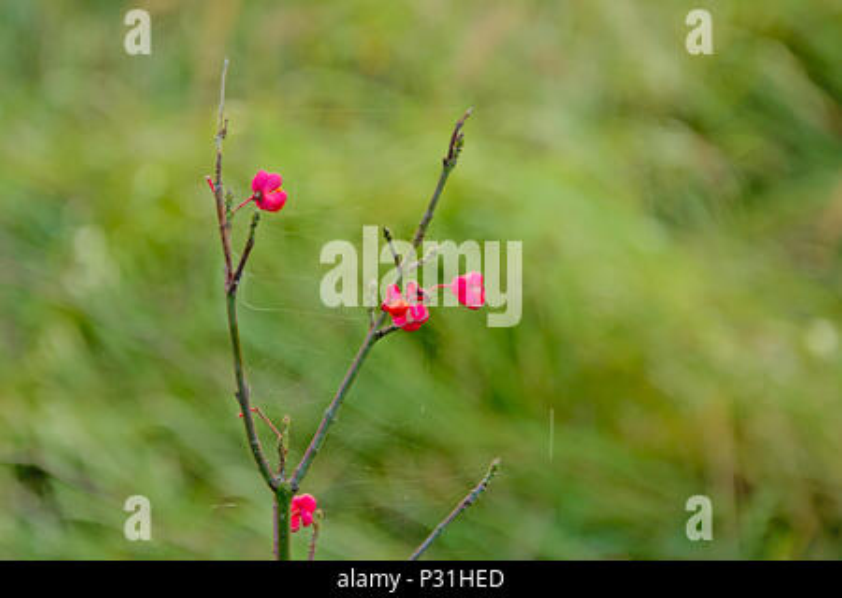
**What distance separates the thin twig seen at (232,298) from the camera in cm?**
55.2 centimetres

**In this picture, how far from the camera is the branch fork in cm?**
55.9 centimetres

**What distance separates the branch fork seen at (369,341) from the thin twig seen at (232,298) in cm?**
5.2 centimetres

